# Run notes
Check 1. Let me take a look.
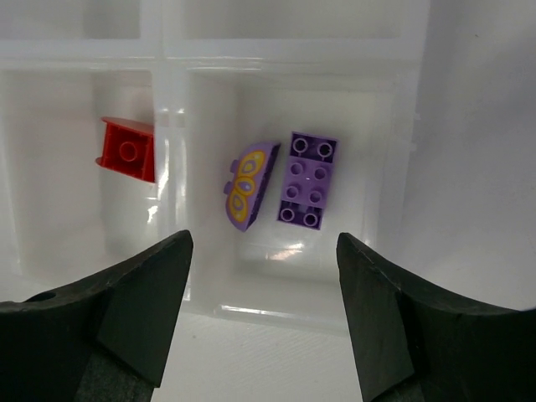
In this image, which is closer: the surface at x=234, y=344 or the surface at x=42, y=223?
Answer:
the surface at x=42, y=223
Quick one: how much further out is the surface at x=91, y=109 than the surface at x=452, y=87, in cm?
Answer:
5.1 cm
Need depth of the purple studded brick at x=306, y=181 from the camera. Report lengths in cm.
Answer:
22.1 cm
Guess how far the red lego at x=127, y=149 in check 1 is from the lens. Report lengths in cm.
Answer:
22.0 cm
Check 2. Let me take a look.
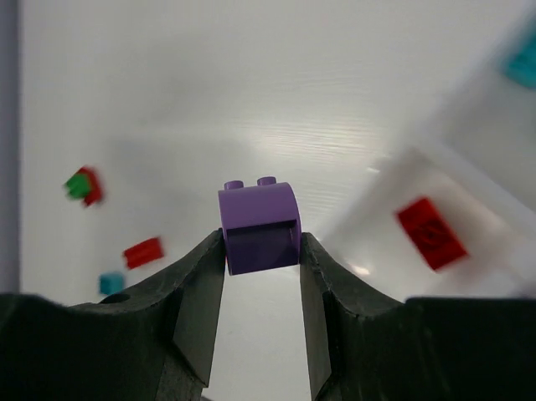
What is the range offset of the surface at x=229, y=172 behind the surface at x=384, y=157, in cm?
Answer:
9.1 cm
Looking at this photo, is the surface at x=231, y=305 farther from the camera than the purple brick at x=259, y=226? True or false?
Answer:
true
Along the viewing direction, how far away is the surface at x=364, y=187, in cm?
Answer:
33.8 cm
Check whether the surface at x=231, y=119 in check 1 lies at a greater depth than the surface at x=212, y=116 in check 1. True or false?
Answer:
true
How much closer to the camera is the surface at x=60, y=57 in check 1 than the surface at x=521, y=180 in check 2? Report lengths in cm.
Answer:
10.4 cm
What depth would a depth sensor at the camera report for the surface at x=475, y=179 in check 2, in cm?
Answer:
28.8 cm
